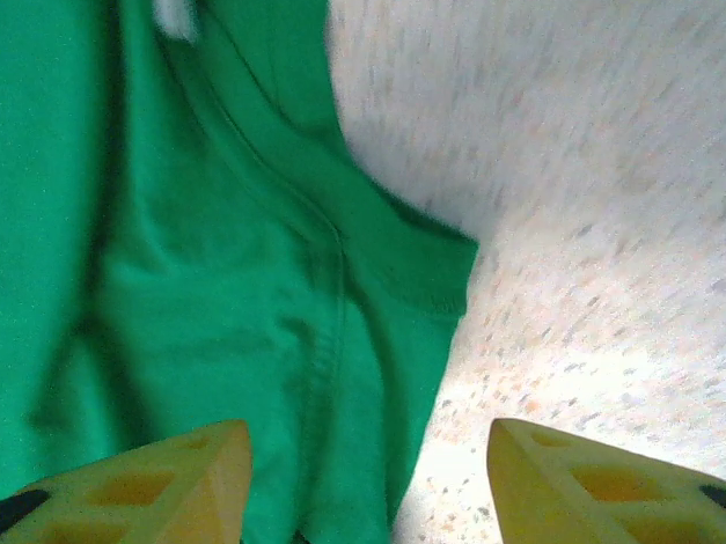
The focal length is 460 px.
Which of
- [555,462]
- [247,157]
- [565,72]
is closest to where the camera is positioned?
[555,462]

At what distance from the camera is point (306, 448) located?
17.7 cm

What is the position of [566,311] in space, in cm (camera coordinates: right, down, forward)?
(6.9, 1.4, 15.3)

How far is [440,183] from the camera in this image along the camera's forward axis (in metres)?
0.156

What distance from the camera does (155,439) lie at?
0.191m

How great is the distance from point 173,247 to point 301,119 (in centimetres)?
7.1

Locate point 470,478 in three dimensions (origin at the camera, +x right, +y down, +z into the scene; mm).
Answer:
(40, 77, 167)

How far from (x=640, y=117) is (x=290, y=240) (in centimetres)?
12.3

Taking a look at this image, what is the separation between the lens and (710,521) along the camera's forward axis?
55 mm

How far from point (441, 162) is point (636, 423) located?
0.111 meters

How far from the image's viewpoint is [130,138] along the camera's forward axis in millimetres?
172

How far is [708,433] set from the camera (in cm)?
14.9

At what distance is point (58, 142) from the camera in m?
0.178

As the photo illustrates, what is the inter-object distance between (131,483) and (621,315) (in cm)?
14.7

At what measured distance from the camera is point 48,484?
0.216ft

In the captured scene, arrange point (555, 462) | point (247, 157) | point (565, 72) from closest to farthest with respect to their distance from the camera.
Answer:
point (555, 462)
point (565, 72)
point (247, 157)

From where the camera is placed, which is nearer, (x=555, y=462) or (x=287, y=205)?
(x=555, y=462)

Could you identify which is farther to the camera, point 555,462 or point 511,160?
point 511,160

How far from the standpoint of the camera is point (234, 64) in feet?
0.535

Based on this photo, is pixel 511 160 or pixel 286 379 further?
pixel 286 379

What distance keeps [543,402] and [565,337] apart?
0.080 feet

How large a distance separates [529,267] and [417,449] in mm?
78

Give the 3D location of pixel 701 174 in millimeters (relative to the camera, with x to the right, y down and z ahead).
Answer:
(105, -30, 140)
